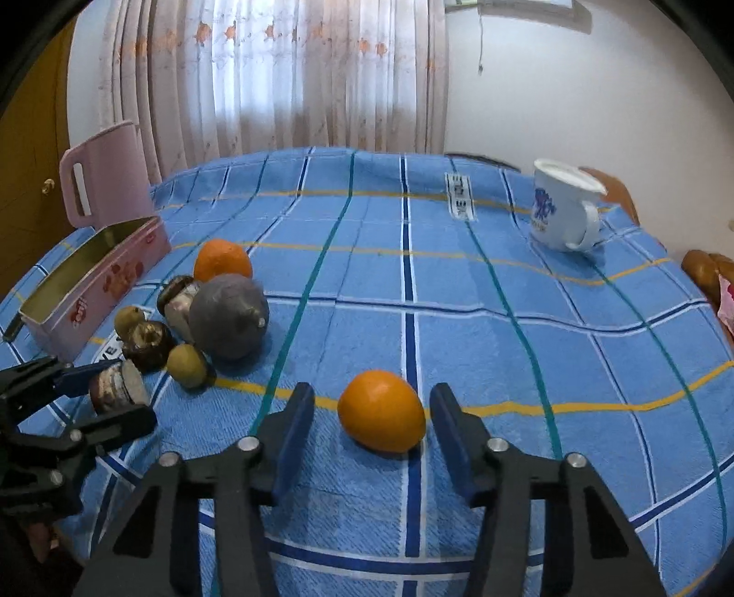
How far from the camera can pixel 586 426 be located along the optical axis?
0.113 m

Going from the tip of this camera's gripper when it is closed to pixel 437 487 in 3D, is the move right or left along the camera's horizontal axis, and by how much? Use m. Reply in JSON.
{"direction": "right", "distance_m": 0.029}

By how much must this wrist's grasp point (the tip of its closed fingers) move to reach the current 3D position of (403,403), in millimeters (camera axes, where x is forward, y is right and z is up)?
(-18, 13, 1)

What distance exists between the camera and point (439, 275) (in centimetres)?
22.6

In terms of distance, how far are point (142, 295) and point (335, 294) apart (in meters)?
0.193

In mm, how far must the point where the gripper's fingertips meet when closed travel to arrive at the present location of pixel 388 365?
31

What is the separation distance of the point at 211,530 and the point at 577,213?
40.6cm

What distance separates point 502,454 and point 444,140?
2.659 metres

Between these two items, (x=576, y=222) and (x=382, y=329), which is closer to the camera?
(x=382, y=329)

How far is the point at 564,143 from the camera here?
59.53 inches

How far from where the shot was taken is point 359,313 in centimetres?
19.1

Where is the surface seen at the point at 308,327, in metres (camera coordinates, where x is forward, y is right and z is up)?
(0.180, -0.040, -0.007)

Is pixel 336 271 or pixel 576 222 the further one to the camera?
pixel 576 222

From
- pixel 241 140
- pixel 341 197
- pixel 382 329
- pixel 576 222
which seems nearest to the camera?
pixel 382 329

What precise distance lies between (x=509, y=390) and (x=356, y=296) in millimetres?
122

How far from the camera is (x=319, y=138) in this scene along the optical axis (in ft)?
4.048

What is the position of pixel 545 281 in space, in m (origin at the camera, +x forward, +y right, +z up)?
(0.228, 0.166, 0.033)

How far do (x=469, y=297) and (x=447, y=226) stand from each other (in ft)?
0.455

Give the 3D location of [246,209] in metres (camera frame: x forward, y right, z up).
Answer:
(0.356, -0.177, 0.153)

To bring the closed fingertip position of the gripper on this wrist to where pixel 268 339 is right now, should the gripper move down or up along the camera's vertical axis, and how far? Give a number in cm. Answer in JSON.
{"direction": "up", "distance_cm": 2.2}

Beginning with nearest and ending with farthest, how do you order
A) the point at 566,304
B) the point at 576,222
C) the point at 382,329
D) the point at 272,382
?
the point at 272,382 → the point at 382,329 → the point at 566,304 → the point at 576,222

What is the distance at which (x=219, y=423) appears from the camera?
0.125 metres

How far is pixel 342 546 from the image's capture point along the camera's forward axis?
0.085 m

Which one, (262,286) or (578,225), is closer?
(262,286)

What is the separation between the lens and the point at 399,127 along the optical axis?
5.547ft

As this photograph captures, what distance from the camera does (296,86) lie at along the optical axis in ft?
3.351

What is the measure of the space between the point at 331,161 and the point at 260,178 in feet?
0.399
